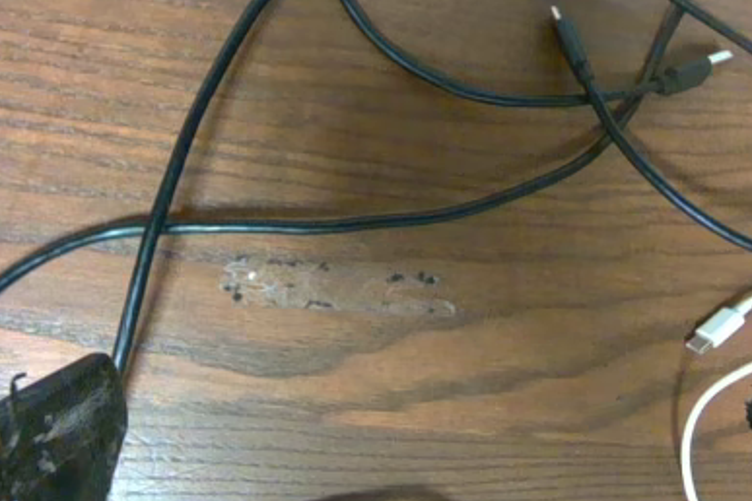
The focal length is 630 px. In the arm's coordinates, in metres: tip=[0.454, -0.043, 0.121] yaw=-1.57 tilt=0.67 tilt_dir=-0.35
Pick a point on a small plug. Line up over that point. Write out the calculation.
Small plug: pixel (681, 76)
Where the gripper would land: (329, 361)
Error right in the image ≈ 0.138 m
Error up in the image ≈ 0.112 m
Image right, in the arm's axes = (cos(yaw), sin(yaw)) = (cos(-1.57), sin(-1.57)) = (0.001, -1.000)
Image up, in the arm's axes = (-sin(yaw), cos(yaw)) = (1.000, 0.001)
Move = error right * image right + error up * image up = 0.138 * (0.001, -1.000) + 0.112 * (1.000, 0.001) = (0.112, -0.138) m
New position = tip + move = (0.454, -0.043) + (0.112, -0.138) = (0.566, -0.181) m
Length of the move = sqrt(0.112^2 + (-0.138)^2) = 0.178 m
Lined up before the move (within 0.02 m)? 0.178 >= 0.02, so no
